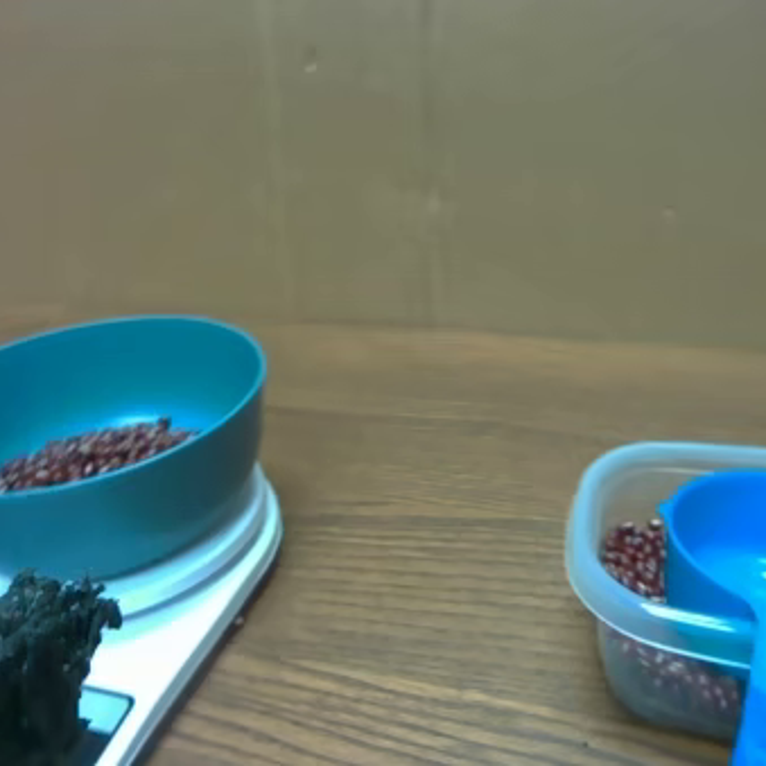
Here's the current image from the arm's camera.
(1) Do we move right or left to line up with the blue bowl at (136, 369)?
A) right B) left
Solution: B) left
(2) Do we move right or left to line up with the scoop at (764, 527)?
A) left B) right
Solution: B) right
(3) Do we move right or left to line up with the white scale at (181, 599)?
A) left B) right
Solution: A) left
